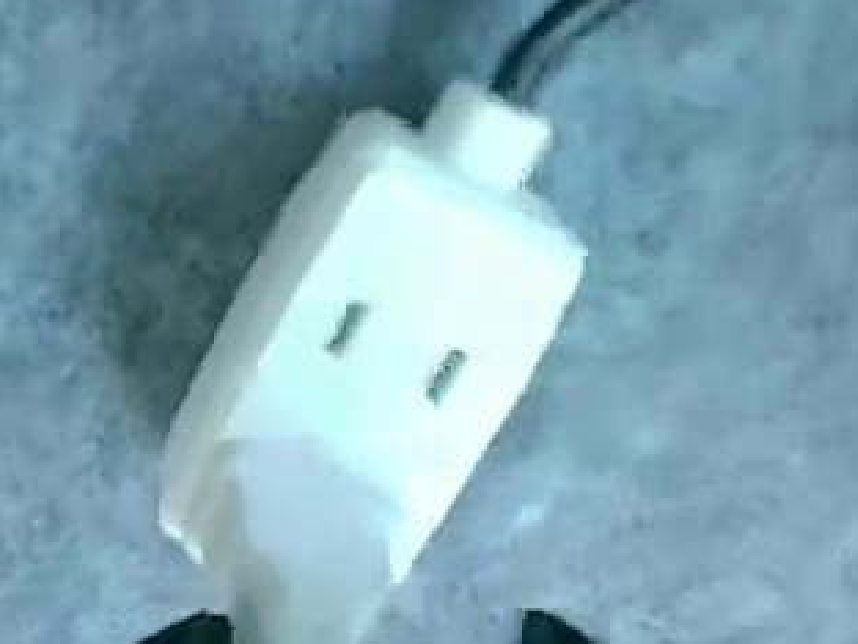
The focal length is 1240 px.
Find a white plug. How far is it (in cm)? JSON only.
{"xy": [397, 309], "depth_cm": 12.6}
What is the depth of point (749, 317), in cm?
14.6
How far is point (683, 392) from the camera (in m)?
0.149
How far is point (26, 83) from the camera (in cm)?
13.2
